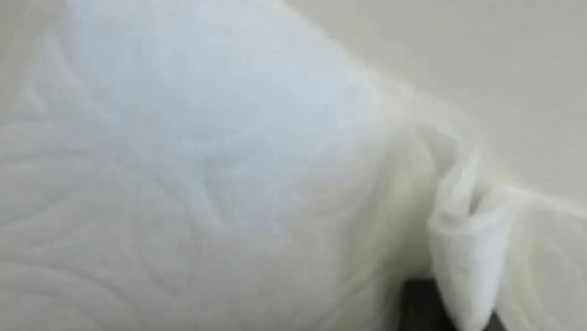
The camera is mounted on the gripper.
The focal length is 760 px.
Q1. Estimate depth: the point at [434, 54].
[A] 0.165 m
[B] 0.318 m
A1. A

Q2. What's the distance between the point at [340, 36] and the point at [464, 60]?
[A] 0.122 m
[B] 0.028 m
[C] 0.058 m
A2. B

Q3. Report the depth value at the point at [171, 201].
[A] 0.595 m
[B] 0.093 m
[C] 0.320 m
[D] 0.172 m
A3. D

Q4. How far away does the point at [464, 60] sit from the point where this was shot?
[A] 0.083 m
[B] 0.166 m
A4. B

